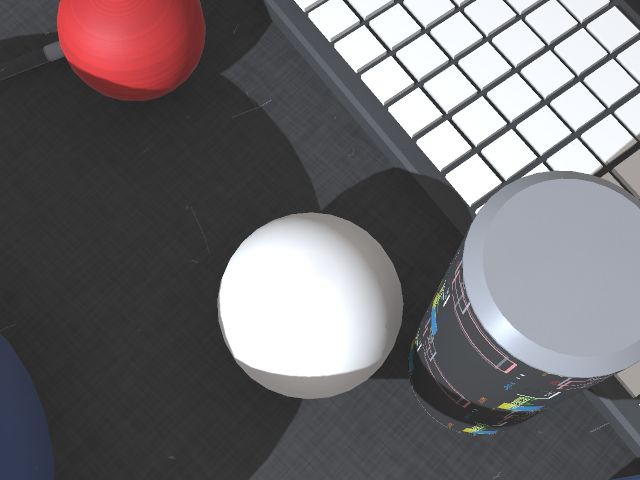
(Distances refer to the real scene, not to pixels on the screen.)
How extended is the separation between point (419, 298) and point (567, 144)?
89 mm

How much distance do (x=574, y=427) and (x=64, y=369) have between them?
20.0 cm

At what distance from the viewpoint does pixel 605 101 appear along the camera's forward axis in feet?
1.14

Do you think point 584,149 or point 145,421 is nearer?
point 145,421

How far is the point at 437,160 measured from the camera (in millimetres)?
335

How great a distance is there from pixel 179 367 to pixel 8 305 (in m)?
0.07

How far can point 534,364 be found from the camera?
0.19 m

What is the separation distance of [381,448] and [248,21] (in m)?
0.20

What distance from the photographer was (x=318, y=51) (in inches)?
13.98

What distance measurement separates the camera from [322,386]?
0.28 metres

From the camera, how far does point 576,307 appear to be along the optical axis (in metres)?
0.19

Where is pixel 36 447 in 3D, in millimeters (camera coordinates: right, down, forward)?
(-101, 74, 292)

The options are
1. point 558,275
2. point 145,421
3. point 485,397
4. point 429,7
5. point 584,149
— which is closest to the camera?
point 558,275

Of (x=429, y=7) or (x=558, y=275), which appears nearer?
(x=558, y=275)

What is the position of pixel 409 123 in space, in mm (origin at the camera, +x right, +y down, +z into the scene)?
(37, -48, 341)

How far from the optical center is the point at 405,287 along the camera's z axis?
335mm

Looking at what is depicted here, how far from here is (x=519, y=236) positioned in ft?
0.66
